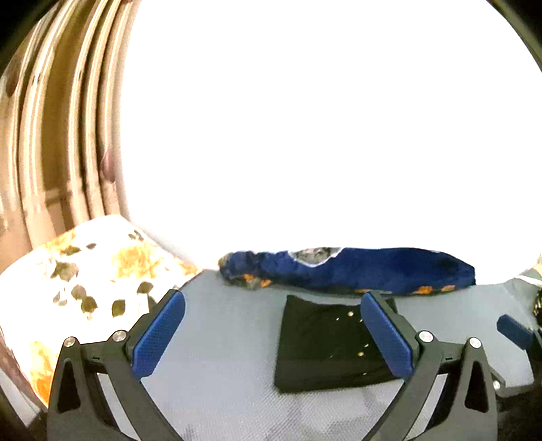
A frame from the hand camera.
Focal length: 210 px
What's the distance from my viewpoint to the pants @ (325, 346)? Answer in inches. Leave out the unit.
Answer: 13.3
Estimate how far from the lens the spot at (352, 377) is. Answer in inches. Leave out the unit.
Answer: 10.6
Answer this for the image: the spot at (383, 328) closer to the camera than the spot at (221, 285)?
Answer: Yes
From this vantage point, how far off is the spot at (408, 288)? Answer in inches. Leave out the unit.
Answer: 19.1
